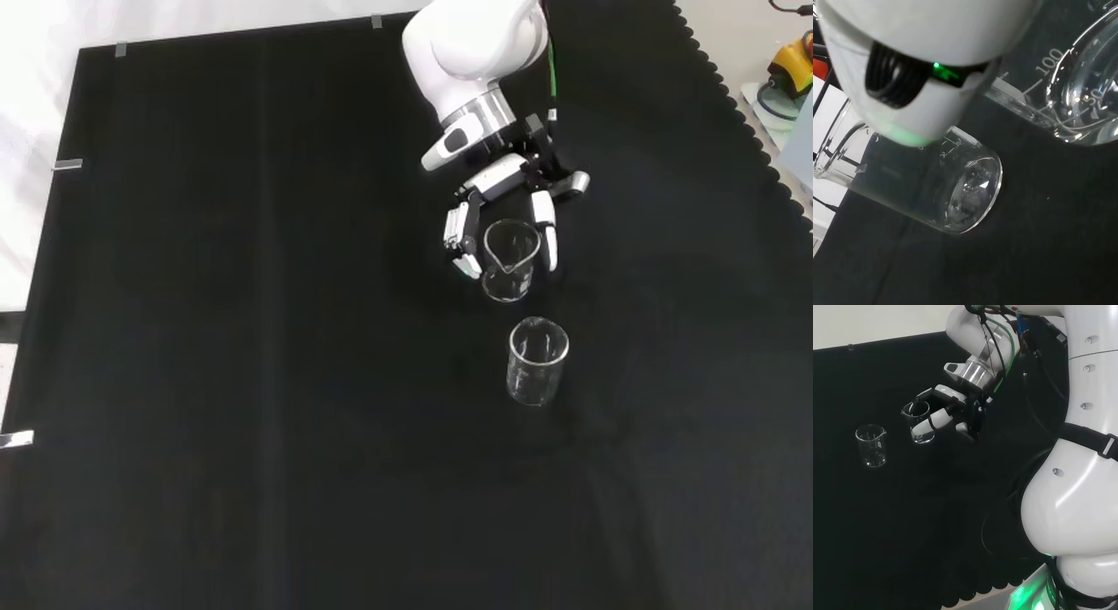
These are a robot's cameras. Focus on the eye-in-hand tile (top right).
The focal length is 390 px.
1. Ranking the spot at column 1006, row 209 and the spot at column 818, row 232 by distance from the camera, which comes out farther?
The spot at column 818, row 232
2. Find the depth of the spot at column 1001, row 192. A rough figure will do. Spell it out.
Twenty-three centimetres
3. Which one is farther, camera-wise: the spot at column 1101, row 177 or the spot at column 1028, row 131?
The spot at column 1028, row 131
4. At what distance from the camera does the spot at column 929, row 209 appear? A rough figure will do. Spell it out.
Twenty-four centimetres
